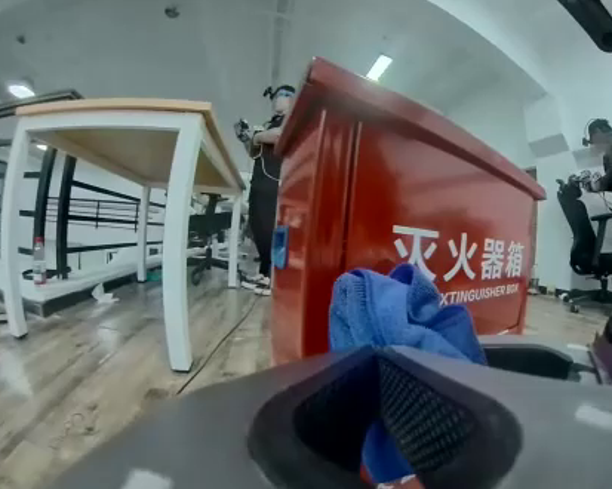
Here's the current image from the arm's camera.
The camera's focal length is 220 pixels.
| distance from camera to the point at column 234, row 74 | 362cm |
| the point at column 175, row 239/the point at column 560, row 289 closer to camera | the point at column 175, row 239 |
| depth of the point at column 495, row 61 | 109cm |
| sensor-to-point at column 378, row 231 distance | 14cm |
| the point at column 194, row 211 depth (from camera) | 190cm |
| the point at column 571, row 145 camera range | 100cm |
